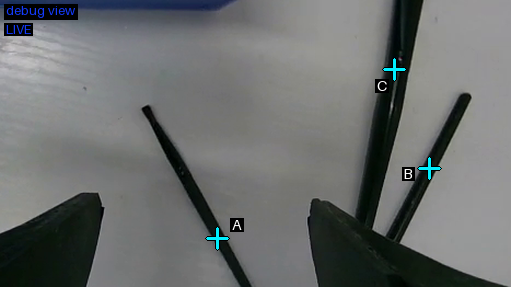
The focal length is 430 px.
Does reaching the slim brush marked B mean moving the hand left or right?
Right

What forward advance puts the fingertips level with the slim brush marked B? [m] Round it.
0.06m

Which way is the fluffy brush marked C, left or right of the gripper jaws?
Right

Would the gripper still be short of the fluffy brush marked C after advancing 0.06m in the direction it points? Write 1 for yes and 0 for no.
1

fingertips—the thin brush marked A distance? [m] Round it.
0.06m

